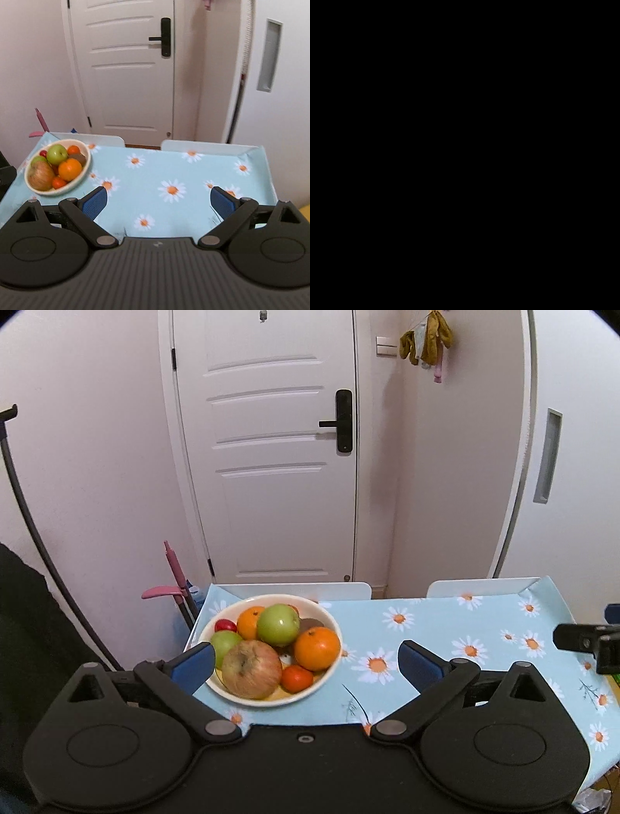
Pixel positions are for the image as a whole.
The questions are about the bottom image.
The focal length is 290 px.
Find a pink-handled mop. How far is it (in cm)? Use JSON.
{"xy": [177, 572], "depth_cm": 59.4}
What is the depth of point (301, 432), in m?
1.126
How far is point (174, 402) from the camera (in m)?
1.014
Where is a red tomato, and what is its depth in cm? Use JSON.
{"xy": [226, 625], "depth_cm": 41.2}
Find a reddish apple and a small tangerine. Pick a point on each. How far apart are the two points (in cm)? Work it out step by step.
Reddish apple: pixel (252, 668), depth: about 31.0 cm
Small tangerine: pixel (296, 678), depth: about 33.8 cm
Gap across the image: about 5.2 cm
Depth gap = 33.8 - 31.0 = 2.8 cm
Total distance = sqrt(gap across the image^2 + depth gap^2) = sqrt(5.2^2 + 2.8^2) = 5.9 cm
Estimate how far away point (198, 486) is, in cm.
127.4
